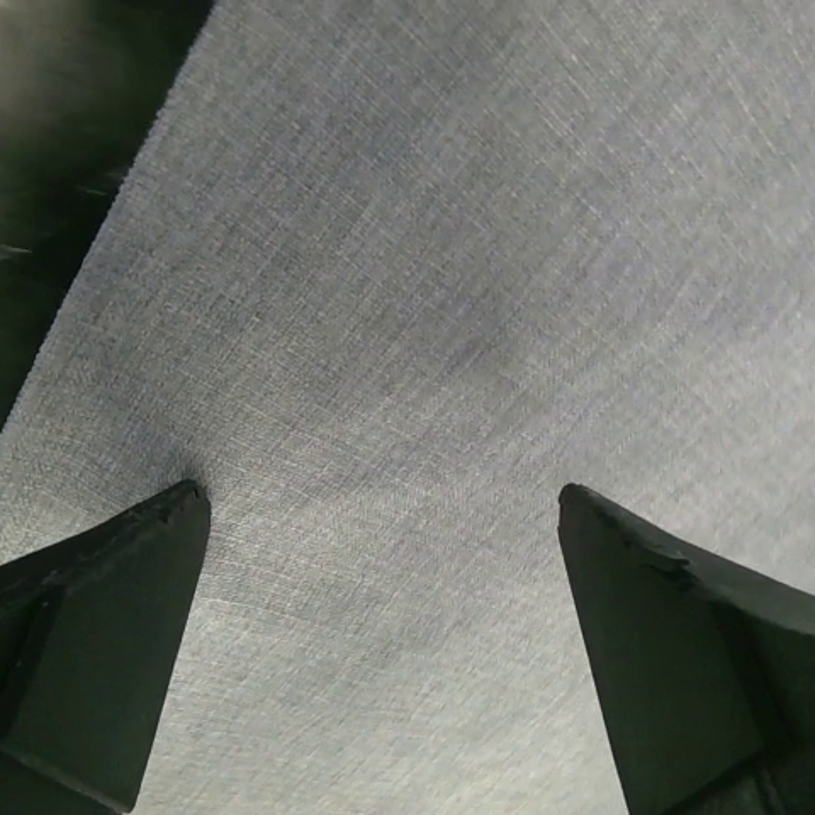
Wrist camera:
Question: What forward distance along the gripper's pointing direction separates the fingertips from the grey cloth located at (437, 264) in centimetres? Round it.
Answer: approx. 3 centimetres

Question: Checking alignment with the grey cloth: does the arm go left or right?
Answer: right

